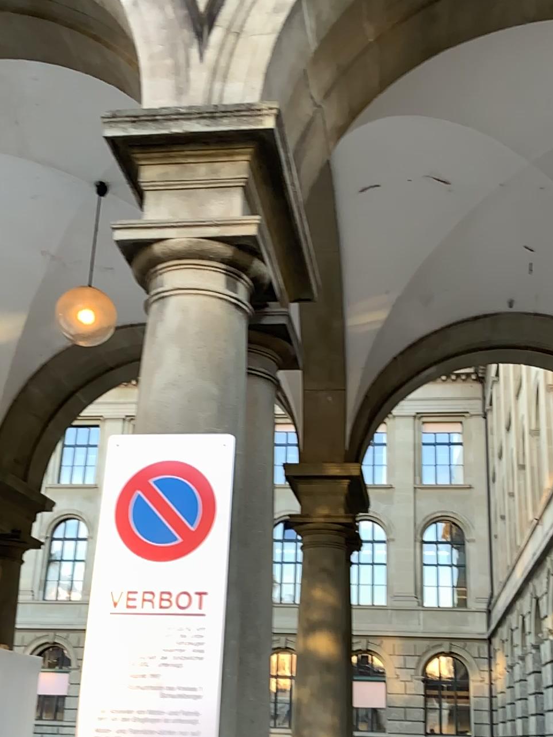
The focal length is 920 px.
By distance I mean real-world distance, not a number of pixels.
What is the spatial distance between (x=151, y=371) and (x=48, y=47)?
2.53m

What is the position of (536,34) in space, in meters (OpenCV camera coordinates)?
(1.27, -1.63, 4.58)

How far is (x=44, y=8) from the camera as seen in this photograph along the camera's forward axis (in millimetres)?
4460

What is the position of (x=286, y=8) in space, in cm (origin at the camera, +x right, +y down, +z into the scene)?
(4, -135, 355)

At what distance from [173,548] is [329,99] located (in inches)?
93.4

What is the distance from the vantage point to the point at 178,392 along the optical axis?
297 centimetres

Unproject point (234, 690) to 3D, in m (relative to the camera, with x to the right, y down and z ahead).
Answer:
(-0.15, 1.14, 3.19)

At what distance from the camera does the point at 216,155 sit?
3265 millimetres

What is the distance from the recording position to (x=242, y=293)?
318cm

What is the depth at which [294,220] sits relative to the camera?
3953 mm

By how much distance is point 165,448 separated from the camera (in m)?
2.83

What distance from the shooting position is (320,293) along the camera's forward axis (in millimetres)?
4114

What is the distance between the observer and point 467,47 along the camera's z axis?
465 centimetres

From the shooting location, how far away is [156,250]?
3.12 metres

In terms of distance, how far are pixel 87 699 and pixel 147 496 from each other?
607mm
